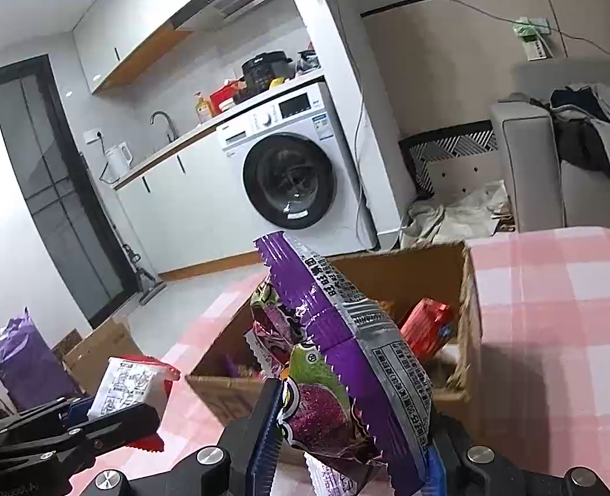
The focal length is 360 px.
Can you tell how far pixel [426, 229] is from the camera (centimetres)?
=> 191.5 cm
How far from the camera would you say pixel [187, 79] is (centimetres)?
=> 258.8 cm
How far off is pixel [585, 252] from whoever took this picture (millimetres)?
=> 397 mm
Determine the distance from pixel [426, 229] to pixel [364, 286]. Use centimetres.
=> 167.3 cm
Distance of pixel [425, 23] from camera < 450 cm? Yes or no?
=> yes
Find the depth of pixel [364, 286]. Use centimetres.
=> 36.6 cm
